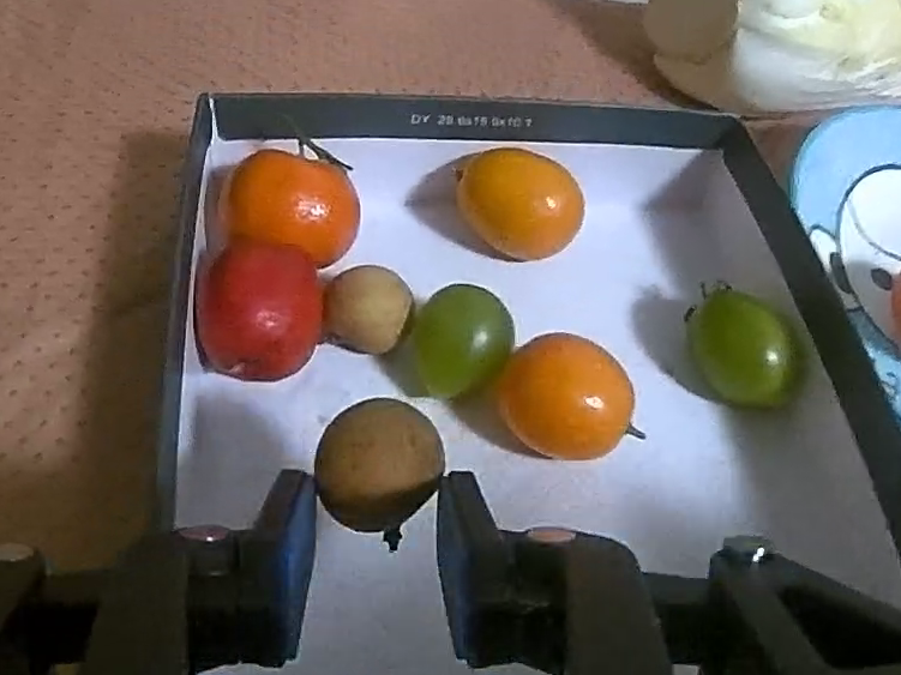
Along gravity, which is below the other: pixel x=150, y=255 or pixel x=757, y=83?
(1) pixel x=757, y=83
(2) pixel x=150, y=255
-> 2
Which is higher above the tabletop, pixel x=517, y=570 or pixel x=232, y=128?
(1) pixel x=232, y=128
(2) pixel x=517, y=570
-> 2
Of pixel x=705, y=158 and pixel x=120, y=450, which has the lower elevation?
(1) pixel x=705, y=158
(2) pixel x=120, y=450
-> 2
